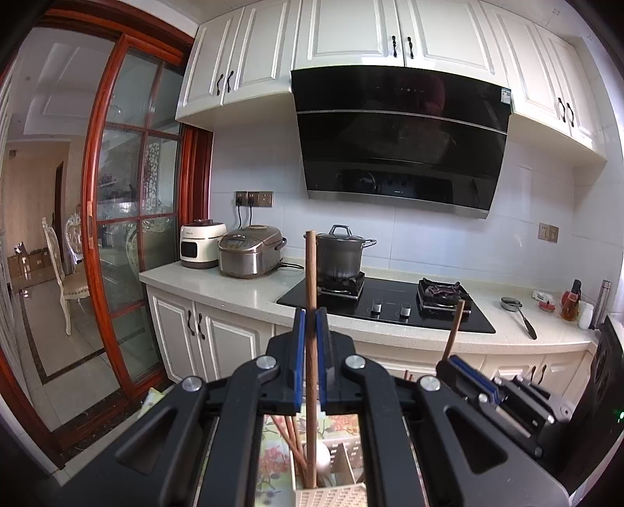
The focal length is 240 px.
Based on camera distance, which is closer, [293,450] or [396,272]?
[293,450]

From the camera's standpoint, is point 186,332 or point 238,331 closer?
point 238,331

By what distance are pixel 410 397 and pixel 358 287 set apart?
85.5 centimetres

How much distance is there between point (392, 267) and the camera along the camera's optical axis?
3.975 ft

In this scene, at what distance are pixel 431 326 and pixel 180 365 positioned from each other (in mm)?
1225

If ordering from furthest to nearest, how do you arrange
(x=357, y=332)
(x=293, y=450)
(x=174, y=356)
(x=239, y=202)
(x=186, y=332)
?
(x=239, y=202) → (x=174, y=356) → (x=186, y=332) → (x=357, y=332) → (x=293, y=450)

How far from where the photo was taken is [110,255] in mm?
944

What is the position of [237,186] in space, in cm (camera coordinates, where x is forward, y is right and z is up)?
(140.2, -45.4, 43.4)

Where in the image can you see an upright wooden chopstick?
(311, 280)

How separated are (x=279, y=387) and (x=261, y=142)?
1.450 metres

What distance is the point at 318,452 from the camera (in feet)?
0.784

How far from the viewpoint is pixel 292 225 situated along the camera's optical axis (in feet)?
4.383

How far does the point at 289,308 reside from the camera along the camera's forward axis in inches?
31.90

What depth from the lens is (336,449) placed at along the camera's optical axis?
0.263 m

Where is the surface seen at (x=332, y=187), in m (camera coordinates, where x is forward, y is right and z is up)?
(1.105, 0.101, 0.328)

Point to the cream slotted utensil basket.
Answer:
[332,493]

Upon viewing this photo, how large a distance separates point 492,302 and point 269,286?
1.026m

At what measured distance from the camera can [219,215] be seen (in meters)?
1.482

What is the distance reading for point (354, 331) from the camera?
69.0 cm
